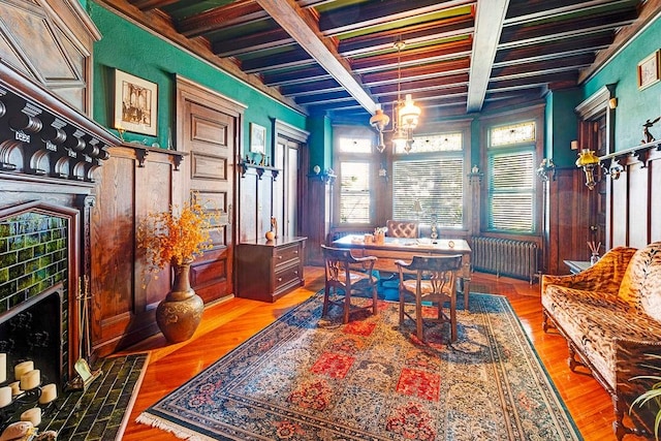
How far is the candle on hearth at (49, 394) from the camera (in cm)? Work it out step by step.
Edges: (48, 384), (48, 403)
True size ≈ 12.2 cm
Size in pixels = 403 − 384 = 19 px
Focal length ≈ 310 px
Distance = focal length × true size / size in pixels = 310 × 12.2 / 19 = 199.1 cm
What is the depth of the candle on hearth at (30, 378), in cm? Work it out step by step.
Edges: (30, 370), (30, 390)
True size ≈ 11.5 cm
Size in pixels = 390 − 370 = 20 px
Distance = focal length × true size / size in pixels = 310 × 11.5 / 20 = 178.2 cm
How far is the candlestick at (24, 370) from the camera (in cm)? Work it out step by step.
Edges: (14, 376), (33, 362)
True size ≈ 14.6 cm
Size in pixels = √((33 − 14)² + (376 − 362)²) = 24 px
Distance = focal length × true size / size in pixels = 310 × 14.6 / 24 = 188.6 cm
